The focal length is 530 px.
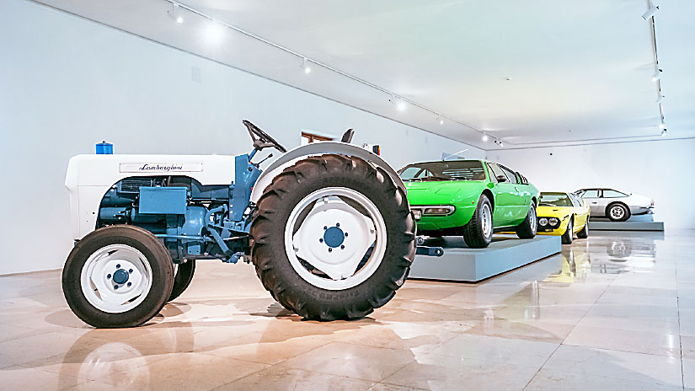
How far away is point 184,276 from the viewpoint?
445cm

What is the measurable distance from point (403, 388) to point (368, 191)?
154cm

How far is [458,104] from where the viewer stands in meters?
14.8

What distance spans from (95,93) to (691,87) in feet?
42.5

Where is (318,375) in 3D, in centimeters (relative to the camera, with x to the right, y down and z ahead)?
(-13, 81, 242)

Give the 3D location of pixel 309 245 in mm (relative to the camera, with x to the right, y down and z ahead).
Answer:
(-253, 334, 3564)

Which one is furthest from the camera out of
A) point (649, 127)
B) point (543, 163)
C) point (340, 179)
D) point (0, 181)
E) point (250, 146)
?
point (543, 163)

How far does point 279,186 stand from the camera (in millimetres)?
3441

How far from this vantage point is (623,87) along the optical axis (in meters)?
12.7

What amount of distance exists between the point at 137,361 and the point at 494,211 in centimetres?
524

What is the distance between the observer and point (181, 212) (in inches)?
145

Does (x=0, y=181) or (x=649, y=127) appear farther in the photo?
(x=649, y=127)

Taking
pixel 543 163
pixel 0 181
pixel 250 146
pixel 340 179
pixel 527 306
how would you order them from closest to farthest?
1. pixel 340 179
2. pixel 527 306
3. pixel 0 181
4. pixel 250 146
5. pixel 543 163

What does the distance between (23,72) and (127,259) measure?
5050 mm

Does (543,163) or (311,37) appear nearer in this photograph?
(311,37)

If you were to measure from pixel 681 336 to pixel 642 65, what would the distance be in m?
9.30

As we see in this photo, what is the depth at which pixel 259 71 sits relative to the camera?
10781 millimetres

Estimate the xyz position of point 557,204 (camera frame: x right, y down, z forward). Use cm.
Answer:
(459, 19, 1171)

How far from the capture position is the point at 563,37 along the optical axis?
8.94 m

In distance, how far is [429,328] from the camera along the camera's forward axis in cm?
341

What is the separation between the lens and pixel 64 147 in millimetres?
7559

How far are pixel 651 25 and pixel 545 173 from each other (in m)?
16.5

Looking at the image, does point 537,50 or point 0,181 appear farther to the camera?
point 537,50
